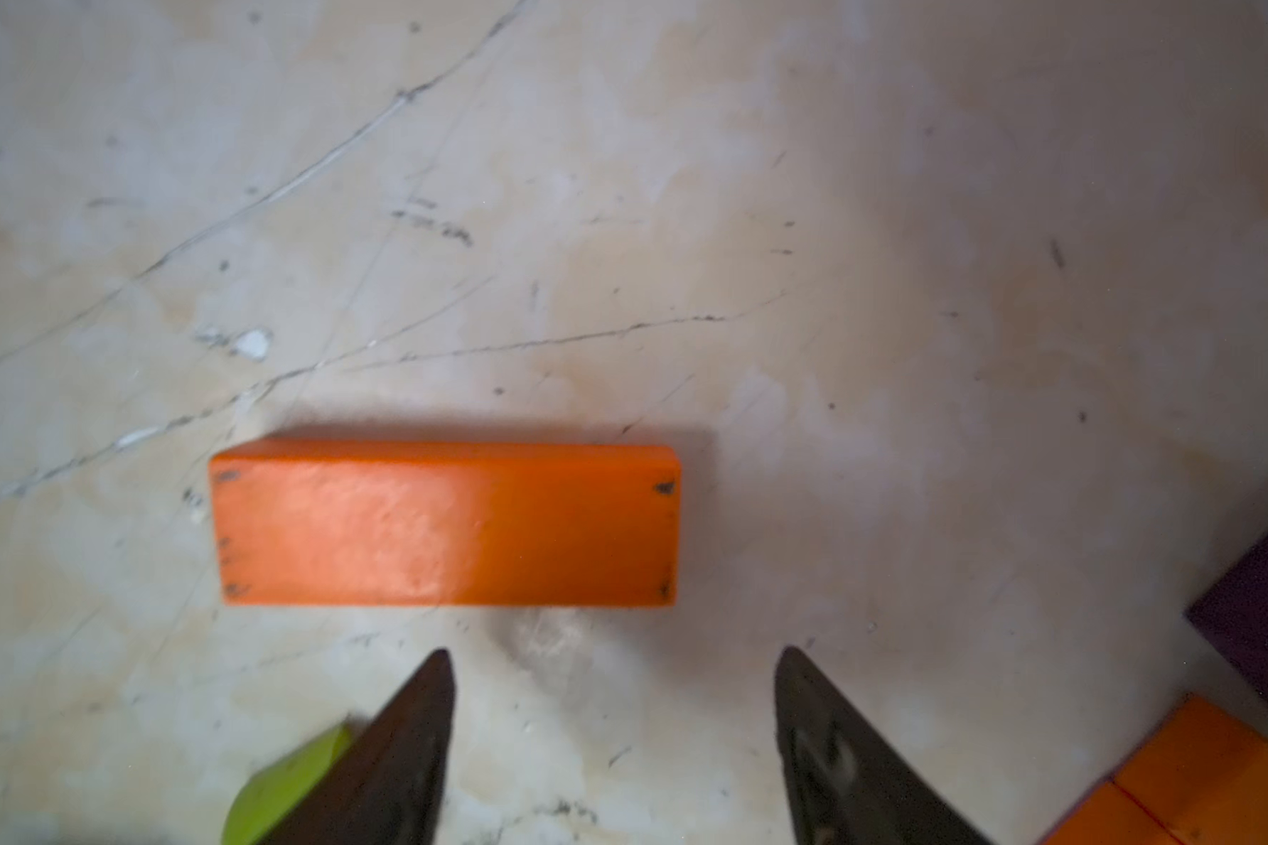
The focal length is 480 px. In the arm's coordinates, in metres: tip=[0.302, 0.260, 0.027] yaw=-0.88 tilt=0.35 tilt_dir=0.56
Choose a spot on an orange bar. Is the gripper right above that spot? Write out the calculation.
Orange bar: at (346, 523)
Where the gripper would land: (605, 635)
Gap right in the image ≈ -0.051 m
Gap up in the image ≈ 0.031 m
Image right, in the arm's axes = (cos(yaw), sin(yaw)) = (cos(-0.88), sin(-0.88)) = (0.637, -0.771)
Image up, in the arm's axes = (-sin(yaw), cos(yaw)) = (0.771, 0.637)
Move = gap right * image right + gap up * image up = -0.051 * (0.637, -0.771) + 0.031 * (0.771, 0.637) = (-0.009, 0.059) m
Goal = tip + move = (0.302, 0.260) + (-0.009, 0.059) = (0.293, 0.319) m
Distance to move = sqrt((-0.009)^2 + 0.059^2) = 0.060 m
Lined up (within 0.02 m)? 0.060 >= 0.02, so no
